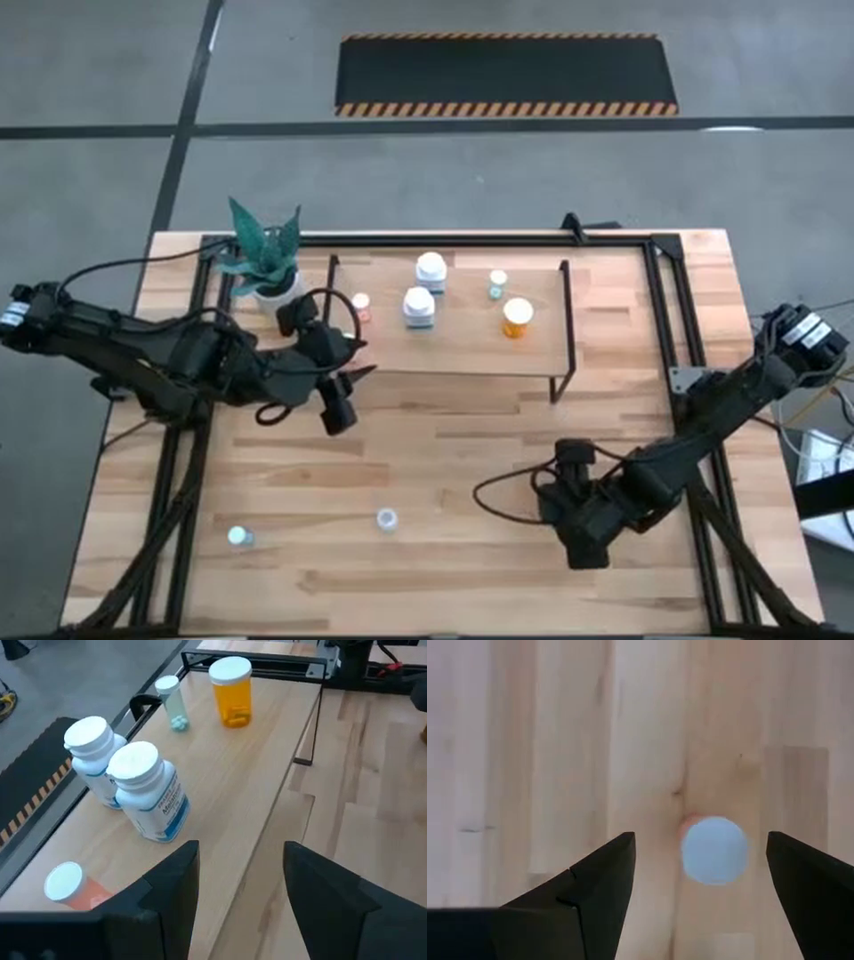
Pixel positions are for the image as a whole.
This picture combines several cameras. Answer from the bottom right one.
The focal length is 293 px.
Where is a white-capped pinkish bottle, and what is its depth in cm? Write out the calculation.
Location: (711, 850)
Edge pixels: (680, 850), (748, 850)
Span in the image = 748 − 680 = 68 px
Physical span ≈ 2.6 cm
Distance = focal length × physical span ÷ span in the image = 293 × 2.6 ÷ 68 = 11.2 cm
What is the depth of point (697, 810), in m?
0.172
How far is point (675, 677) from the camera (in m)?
0.174
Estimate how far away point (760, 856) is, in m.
0.172
